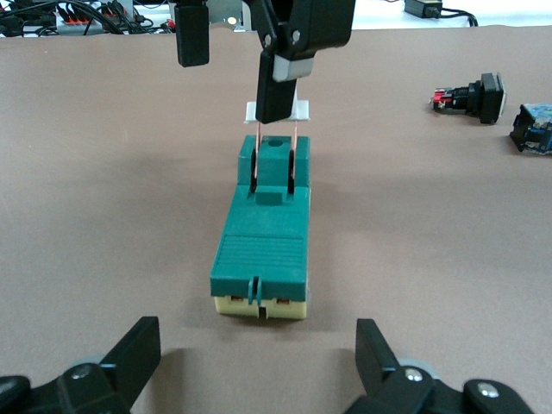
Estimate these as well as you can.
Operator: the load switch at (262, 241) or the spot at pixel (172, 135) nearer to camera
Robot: the load switch at (262, 241)
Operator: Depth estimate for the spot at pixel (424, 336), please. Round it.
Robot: 15 cm
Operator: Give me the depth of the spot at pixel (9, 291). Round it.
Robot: 18 cm
